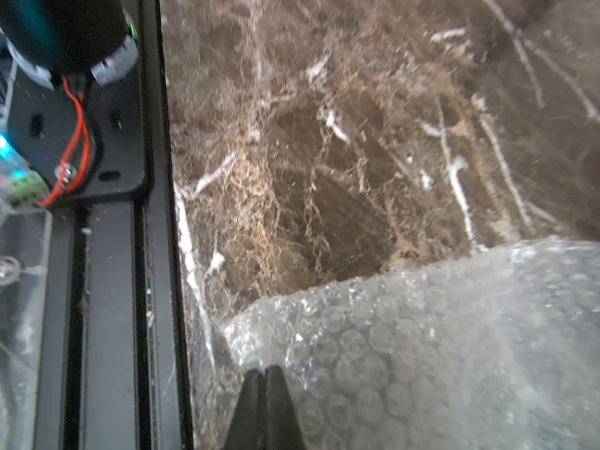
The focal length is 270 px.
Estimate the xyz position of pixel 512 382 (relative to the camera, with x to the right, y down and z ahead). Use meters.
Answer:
(0.105, 0.074, 0.154)

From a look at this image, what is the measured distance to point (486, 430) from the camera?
0.142 metres

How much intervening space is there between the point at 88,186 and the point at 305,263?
0.394ft

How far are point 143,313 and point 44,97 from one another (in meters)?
0.129

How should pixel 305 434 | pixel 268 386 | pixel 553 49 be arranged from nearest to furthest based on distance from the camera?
pixel 268 386, pixel 305 434, pixel 553 49

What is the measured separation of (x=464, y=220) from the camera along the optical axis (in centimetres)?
18.8

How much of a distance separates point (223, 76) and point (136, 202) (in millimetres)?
105

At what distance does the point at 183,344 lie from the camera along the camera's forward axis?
0.409ft

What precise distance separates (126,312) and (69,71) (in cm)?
12.9

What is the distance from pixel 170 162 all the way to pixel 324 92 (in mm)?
119

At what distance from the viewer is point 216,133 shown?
0.556 ft

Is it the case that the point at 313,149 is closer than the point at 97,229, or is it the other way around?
the point at 97,229

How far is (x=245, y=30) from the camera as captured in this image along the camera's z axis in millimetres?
208

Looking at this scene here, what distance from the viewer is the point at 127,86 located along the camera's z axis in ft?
0.499

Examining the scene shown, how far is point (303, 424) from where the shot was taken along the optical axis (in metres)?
0.124

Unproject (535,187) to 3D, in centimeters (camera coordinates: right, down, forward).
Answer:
(15.9, -2.4, 21.2)

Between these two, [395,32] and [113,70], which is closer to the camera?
[113,70]

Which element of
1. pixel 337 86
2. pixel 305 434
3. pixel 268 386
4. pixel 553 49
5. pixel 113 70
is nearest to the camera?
pixel 268 386

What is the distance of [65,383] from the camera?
10.4cm

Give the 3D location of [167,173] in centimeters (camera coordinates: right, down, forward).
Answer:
(-7.9, -2.9, 15.2)

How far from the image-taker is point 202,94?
0.178 meters

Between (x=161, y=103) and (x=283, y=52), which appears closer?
(x=161, y=103)

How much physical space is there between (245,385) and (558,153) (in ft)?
0.890
